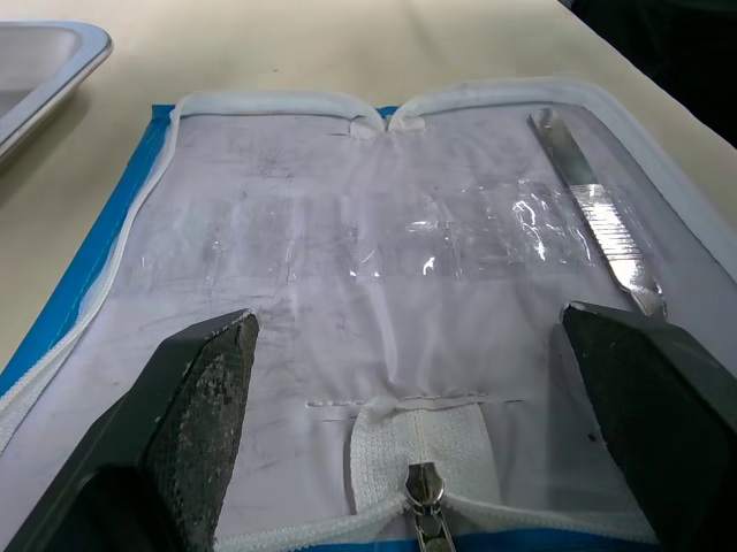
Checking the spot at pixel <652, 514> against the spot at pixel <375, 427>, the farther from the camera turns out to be the spot at pixel <375, 427>.
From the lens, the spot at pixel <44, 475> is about 8.4 cm away.
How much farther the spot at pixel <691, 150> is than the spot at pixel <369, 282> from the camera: 4.5 cm.
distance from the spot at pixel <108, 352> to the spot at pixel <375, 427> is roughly 6.4 cm
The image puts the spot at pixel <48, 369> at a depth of 10.1 cm.
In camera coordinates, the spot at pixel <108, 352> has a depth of 10.4 cm.
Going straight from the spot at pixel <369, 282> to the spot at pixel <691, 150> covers 13.2 cm.
